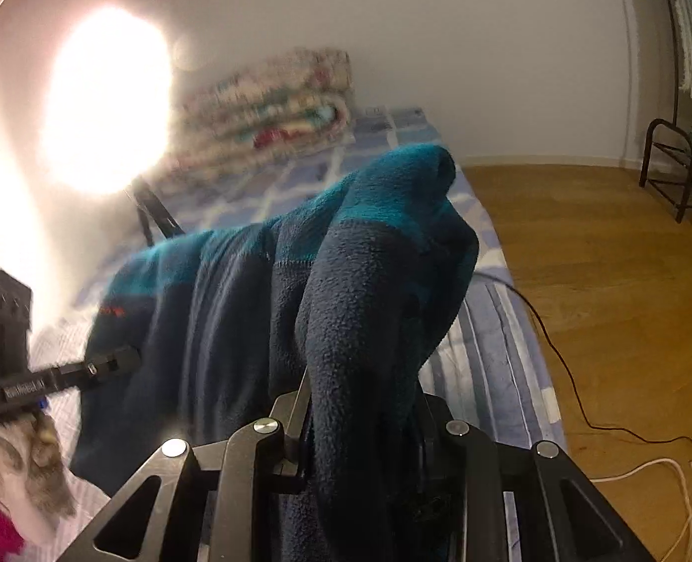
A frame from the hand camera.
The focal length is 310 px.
Input: Looking at this photo, is point (553, 136) or point (435, 370) farther from where the picture was taken?
A. point (553, 136)
B. point (435, 370)
Output: A
Input: Looking at this photo, is point (598, 386) or point (473, 136) farther from where the picture was taken?
A. point (598, 386)
B. point (473, 136)
Output: B
Input: Looking at this photo, is point (286, 129) or point (271, 427) farther from where the picture was taken?
A. point (286, 129)
B. point (271, 427)
Output: A
